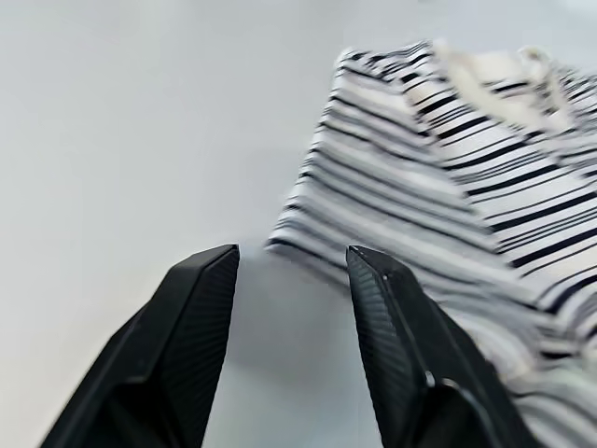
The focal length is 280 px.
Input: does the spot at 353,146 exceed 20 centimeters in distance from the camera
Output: No
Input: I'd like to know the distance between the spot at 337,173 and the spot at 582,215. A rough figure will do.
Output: 11 centimeters
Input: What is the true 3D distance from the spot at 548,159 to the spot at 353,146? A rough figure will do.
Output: 11 centimeters
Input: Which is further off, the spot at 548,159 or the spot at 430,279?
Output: The spot at 548,159
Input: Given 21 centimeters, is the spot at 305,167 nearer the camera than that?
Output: Yes
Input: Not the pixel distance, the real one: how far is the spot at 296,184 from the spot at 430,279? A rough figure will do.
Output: 7 centimeters
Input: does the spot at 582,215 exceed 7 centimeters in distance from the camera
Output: Yes
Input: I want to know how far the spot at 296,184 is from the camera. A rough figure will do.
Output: 12 centimeters
